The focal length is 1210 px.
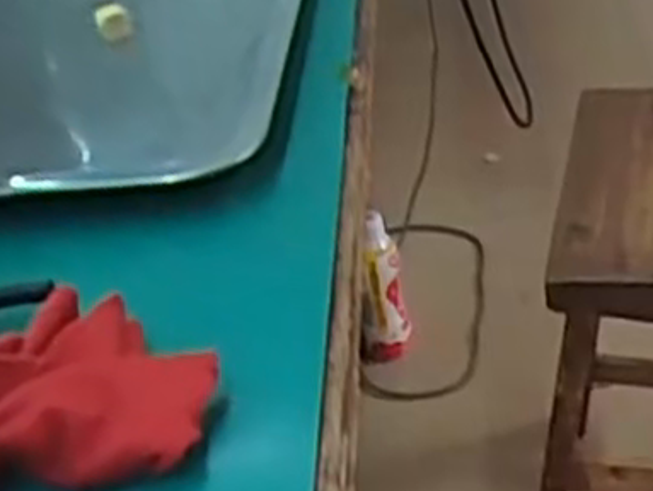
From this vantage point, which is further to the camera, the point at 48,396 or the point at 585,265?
the point at 585,265

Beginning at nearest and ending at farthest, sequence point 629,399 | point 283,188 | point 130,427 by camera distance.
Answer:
point 130,427 < point 283,188 < point 629,399

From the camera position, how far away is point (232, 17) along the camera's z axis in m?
0.69

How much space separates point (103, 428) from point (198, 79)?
1.104 feet

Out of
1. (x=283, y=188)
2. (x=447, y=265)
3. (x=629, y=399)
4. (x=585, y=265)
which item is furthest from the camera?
(x=447, y=265)

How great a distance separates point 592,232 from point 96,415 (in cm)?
63.1

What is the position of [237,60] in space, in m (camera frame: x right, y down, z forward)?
(-0.047, -0.100, 0.680)

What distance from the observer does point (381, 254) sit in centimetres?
144.2

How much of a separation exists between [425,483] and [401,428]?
0.330 ft

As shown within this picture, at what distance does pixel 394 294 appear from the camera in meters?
1.46

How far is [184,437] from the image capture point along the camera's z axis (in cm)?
37.3

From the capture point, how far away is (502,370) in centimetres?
141.8

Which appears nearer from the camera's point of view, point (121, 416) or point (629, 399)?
point (121, 416)

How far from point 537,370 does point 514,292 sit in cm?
29.9

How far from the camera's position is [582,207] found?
948mm

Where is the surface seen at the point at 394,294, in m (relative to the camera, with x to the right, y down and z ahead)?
(0.082, 0.058, 1.460)

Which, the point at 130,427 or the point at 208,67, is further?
the point at 208,67

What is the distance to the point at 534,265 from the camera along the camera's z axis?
1.73 metres

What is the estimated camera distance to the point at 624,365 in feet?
4.16

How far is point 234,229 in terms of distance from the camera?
484 millimetres

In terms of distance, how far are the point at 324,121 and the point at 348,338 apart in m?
0.14

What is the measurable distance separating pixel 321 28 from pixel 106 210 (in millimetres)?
198

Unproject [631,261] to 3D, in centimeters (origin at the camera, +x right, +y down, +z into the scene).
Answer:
(22.9, 1.1, 89.6)
